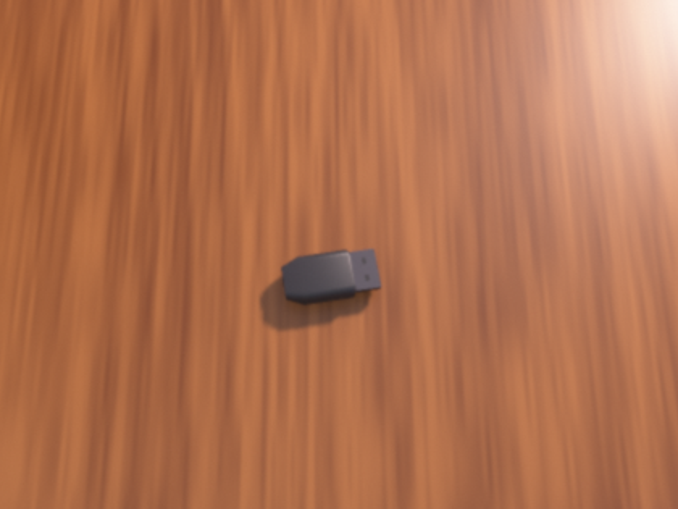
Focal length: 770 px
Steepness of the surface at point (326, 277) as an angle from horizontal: 0 deg
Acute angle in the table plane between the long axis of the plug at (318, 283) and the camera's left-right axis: 10 deg
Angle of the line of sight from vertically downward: 21 deg
